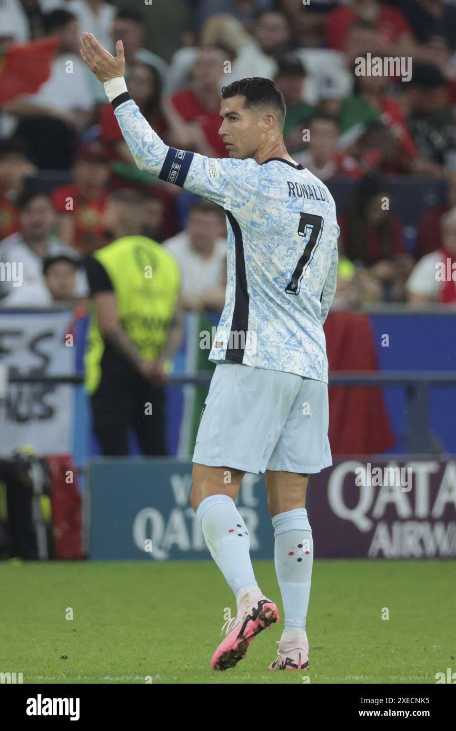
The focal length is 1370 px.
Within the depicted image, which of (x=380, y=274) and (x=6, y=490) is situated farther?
(x=380, y=274)

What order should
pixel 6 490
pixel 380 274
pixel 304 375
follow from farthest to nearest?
pixel 380 274
pixel 6 490
pixel 304 375

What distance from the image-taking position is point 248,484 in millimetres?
9672

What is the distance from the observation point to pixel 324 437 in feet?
18.2

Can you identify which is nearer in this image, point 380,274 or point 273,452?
point 273,452

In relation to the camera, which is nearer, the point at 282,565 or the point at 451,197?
the point at 282,565

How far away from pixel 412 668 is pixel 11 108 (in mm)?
9018

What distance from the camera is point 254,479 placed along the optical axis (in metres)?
9.72

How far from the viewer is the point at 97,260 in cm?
974

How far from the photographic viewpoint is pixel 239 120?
5.38 meters

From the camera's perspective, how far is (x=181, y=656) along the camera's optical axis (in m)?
5.79

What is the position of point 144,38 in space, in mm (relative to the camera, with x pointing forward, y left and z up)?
(14367, 874, 3429)

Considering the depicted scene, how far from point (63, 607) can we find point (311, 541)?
7.66 ft

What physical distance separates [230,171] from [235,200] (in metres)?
0.11

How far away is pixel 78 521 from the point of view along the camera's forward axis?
9633 mm

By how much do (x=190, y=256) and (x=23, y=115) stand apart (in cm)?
279

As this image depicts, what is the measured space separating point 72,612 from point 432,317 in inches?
180

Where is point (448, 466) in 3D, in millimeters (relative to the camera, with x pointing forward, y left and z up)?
(9844, -1582, -728)

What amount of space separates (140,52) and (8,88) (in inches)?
56.6

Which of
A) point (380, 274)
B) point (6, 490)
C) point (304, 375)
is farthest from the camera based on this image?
point (380, 274)

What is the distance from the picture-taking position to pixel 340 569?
921 cm

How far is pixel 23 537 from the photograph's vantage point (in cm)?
955
